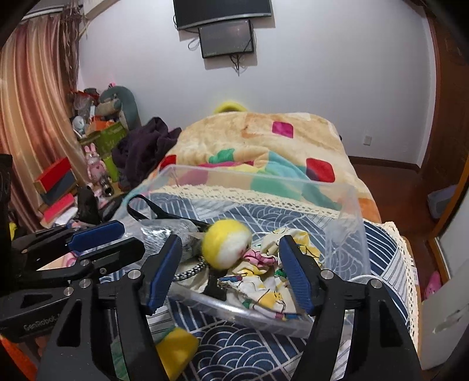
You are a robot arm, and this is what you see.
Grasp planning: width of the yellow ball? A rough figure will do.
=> Approx. 5 centimeters.
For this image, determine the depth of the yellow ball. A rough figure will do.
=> Approx. 15 centimeters.
